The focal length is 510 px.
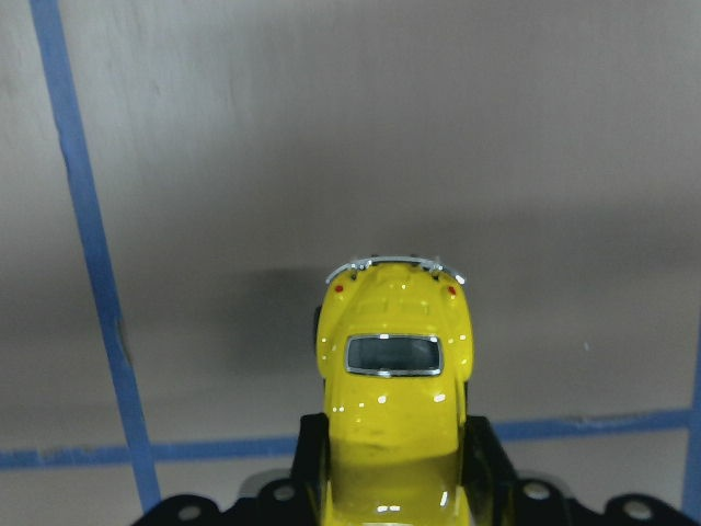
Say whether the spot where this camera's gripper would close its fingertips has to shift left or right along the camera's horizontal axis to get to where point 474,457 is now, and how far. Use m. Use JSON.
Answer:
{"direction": "right", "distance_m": 0.018}

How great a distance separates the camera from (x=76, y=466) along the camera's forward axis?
22.6 cm

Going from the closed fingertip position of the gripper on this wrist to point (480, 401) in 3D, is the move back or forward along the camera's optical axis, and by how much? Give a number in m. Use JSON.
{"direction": "forward", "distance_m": 0.052}

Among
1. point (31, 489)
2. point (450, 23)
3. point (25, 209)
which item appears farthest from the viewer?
point (31, 489)

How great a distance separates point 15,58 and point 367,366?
0.564 ft

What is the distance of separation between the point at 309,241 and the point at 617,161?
11.9 centimetres

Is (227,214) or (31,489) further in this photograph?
(31,489)

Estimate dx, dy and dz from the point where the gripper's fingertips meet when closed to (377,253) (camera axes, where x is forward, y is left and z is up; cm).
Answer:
(3.7, 0.3, 6.2)

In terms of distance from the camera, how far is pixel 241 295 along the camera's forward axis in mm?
204

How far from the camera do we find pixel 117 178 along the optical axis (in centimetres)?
19.4

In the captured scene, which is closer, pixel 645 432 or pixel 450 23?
pixel 450 23

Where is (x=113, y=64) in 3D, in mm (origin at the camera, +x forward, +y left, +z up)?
(185, 88, 72)

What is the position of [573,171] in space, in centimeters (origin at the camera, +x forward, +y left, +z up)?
(18.9, -8.1, 3.4)

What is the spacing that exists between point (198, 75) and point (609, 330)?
7.34 inches

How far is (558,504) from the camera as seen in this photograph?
4.16 inches

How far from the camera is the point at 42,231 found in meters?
0.201

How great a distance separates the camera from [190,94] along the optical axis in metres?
0.186

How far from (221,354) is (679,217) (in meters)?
0.188

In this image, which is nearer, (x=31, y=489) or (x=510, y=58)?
(x=510, y=58)

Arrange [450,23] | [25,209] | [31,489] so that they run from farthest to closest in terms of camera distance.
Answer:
[31,489]
[25,209]
[450,23]

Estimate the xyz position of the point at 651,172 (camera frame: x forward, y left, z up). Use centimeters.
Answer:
(18.8, -11.0, 3.3)

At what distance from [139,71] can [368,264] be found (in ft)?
0.372

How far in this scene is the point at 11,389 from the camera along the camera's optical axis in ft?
0.715

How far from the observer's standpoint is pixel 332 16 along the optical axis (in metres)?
0.179

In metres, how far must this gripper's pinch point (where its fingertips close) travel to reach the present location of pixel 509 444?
0.080

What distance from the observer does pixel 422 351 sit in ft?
0.442

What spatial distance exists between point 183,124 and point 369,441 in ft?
0.435
